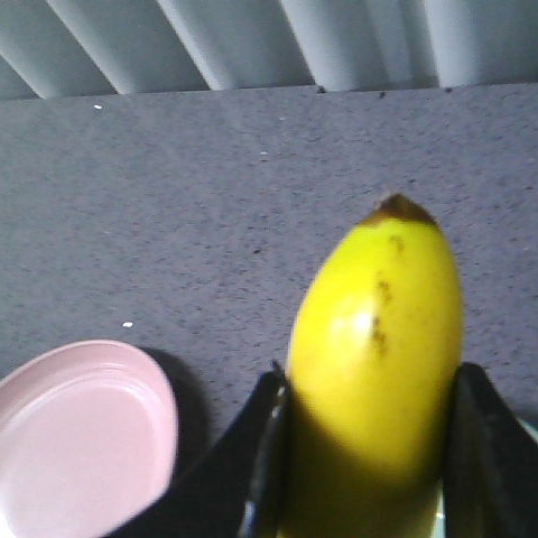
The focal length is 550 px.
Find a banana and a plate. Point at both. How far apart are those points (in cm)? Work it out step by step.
Banana: pixel (377, 335), depth ≈ 9.0 cm
Plate: pixel (82, 426), depth ≈ 39.8 cm
Offset in the image plane ≈ 22.4 cm
Depth offset = 39.8 - 9.0 = 30.8 cm
Total distance = √(offset in the image plane² + depth offset²) = √(22.4² + 30.8²) = 38.1 cm
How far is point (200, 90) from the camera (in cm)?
64.5
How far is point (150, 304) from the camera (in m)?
0.454
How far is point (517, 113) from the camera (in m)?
0.455
